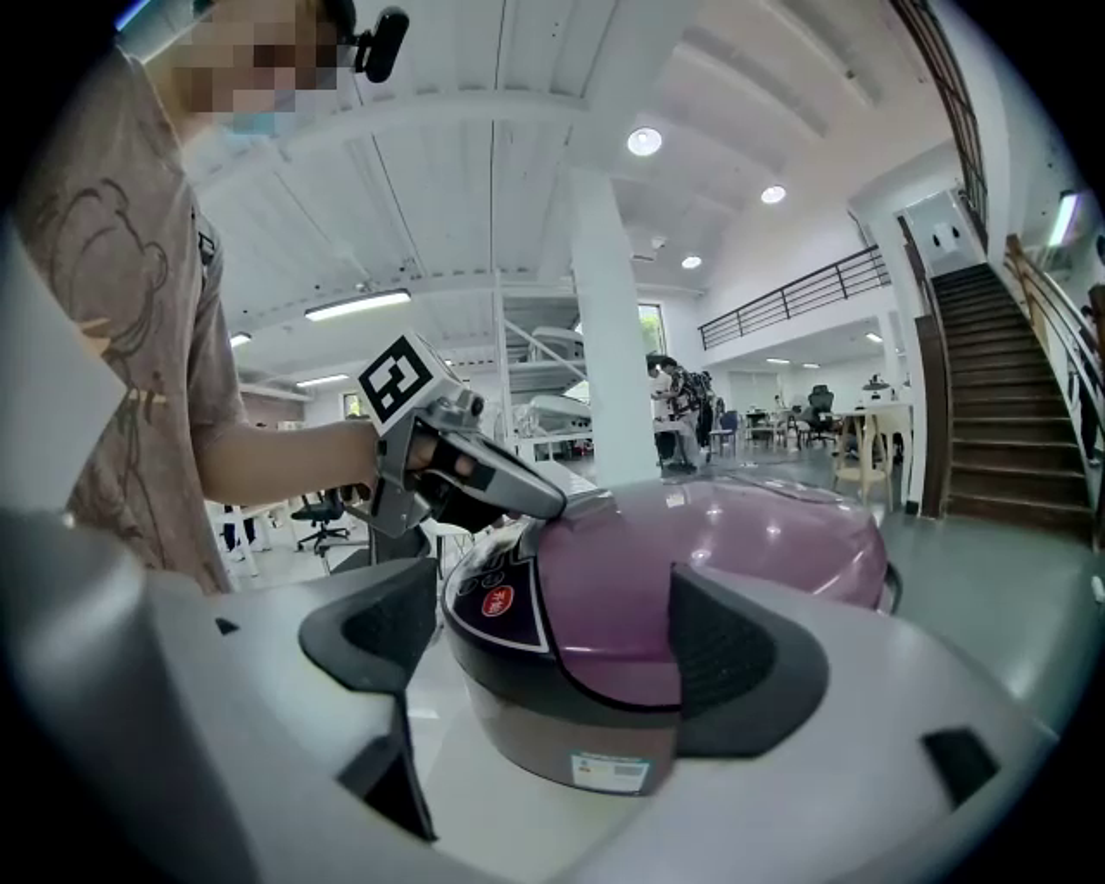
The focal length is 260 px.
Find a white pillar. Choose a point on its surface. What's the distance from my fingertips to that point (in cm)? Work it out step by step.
Where the fingertips would meet: pixel (536, 559), depth ≈ 10.7 cm
White pillar: pixel (605, 280), depth ≈ 123.4 cm
Forward = object depth - fingertip depth = 123.4 - 10.7 = 112.7 cm
Right of the fingertips ≈ 28.3 cm
Down from the fingertips ≈ -87.6 cm
Straight-line distance = √(forward² + right² + down²) = √(112.7² + 28.3² + (-87.6)²) = 145.5 cm
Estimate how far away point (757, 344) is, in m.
5.374
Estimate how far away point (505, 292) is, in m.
1.380
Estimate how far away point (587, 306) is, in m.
1.302
